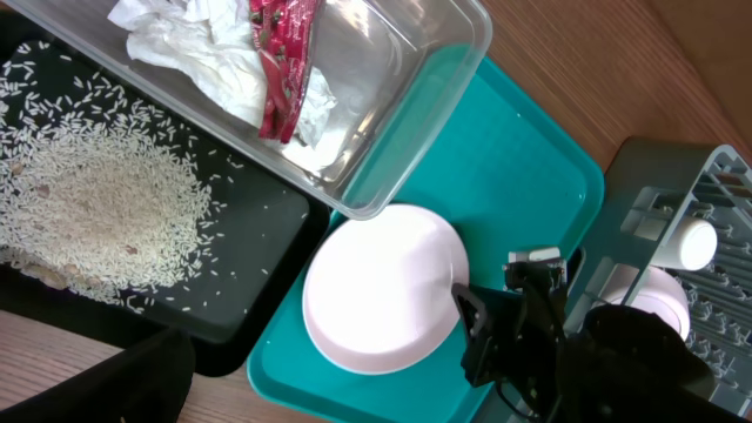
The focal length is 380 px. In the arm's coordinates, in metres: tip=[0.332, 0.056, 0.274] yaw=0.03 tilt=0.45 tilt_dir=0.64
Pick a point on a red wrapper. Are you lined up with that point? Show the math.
Red wrapper: pixel (283, 18)
Spot straight below the gripper: (265, 190)
Error right in the image: about 0.014 m
Error up in the image: about 0.138 m
Image right, in the arm's axes = (cos(yaw), sin(yaw)) = (cos(0.03), sin(0.03)) = (1.000, 0.030)
Image up, in the arm's axes = (-sin(yaw), cos(yaw)) = (-0.030, 1.000)
Move = error right * image right + error up * image up = 0.014 * (1.000, 0.030) + 0.138 * (-0.030, 1.000) = (0.010, 0.138) m
Target = tip + move = (0.332, 0.056) + (0.010, 0.138) = (0.342, 0.194) m
Distance to move = sqrt(0.010^2 + 0.138^2) = 0.138 m
Lined up (within 0.02 m)? 0.138 >= 0.02, so no
